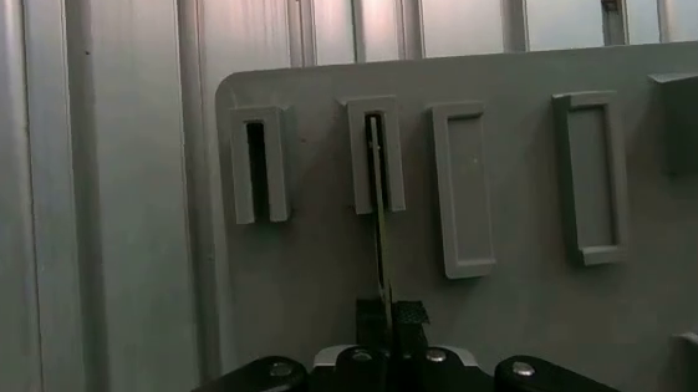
The real-world width of the grey holder block at (591, 158) is close to 22 millimetres.
In camera coordinates, the grey holder block at (591, 158) has a depth of 169 millimetres.
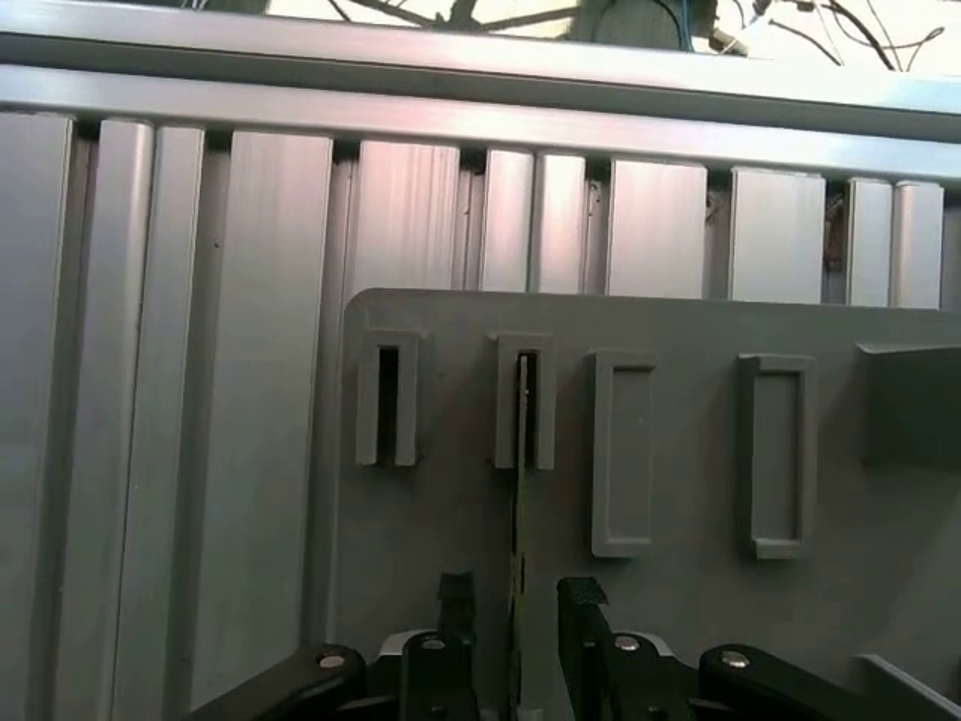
In camera coordinates, the grey holder block at (775, 383) has a depth of 172 millimetres.
